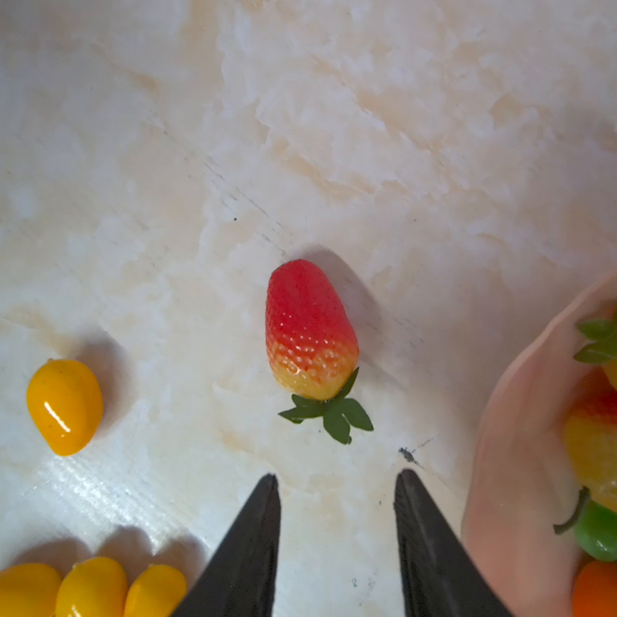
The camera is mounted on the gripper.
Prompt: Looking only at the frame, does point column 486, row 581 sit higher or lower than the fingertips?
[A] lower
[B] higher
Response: A

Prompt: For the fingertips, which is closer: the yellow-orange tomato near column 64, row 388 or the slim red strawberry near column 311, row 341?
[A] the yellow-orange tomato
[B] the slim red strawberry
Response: B

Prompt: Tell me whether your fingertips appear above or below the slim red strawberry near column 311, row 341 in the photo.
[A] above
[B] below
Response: B

